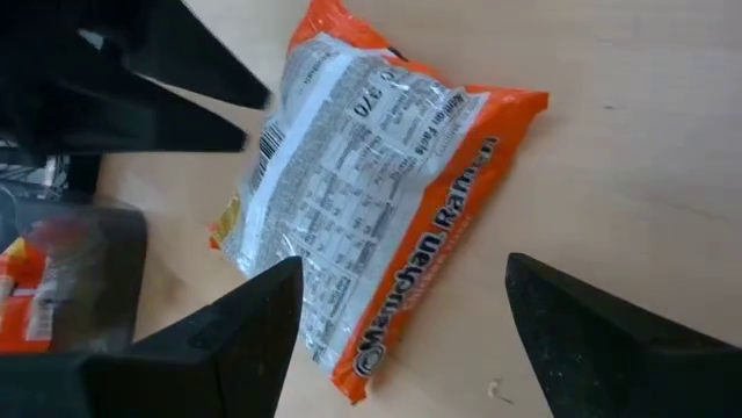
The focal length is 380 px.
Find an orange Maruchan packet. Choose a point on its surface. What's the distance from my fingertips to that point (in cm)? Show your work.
Where the fingertips would meet: pixel (406, 274), depth ≈ 10.9 cm
Orange Maruchan packet: pixel (390, 143), depth ≈ 13.2 cm
Forward = object depth - fingertip depth = 13.2 - 10.9 = 2.3 cm
Right of the fingertips ≈ -0.3 cm
Down from the fingertips ≈ -4.2 cm
Distance = √(forward² + right² + down²) = √(2.3² + (-0.3)² + (-4.2)²) = 4.8 cm
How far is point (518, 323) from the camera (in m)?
0.100
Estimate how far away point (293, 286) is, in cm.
9.0
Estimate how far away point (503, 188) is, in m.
0.141
